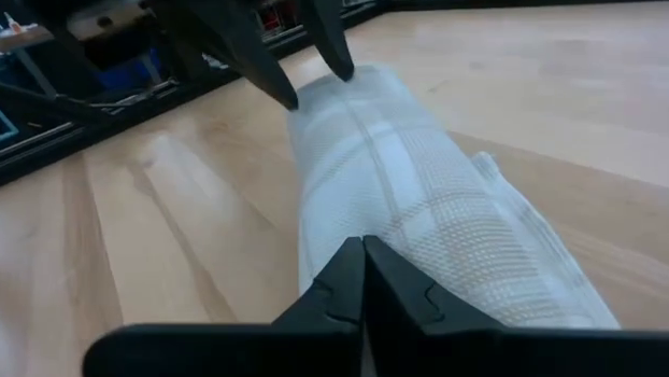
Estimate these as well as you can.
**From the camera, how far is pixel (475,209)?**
The depth is 104mm.

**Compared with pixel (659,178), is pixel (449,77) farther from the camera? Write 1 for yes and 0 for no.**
1

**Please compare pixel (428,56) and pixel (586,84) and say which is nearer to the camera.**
Looks like pixel (586,84).

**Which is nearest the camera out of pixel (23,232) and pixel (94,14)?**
pixel (94,14)

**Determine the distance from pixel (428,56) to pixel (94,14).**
Close to 262mm.

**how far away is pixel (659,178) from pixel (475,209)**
approx 117mm

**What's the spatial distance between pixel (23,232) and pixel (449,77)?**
Close to 335mm.

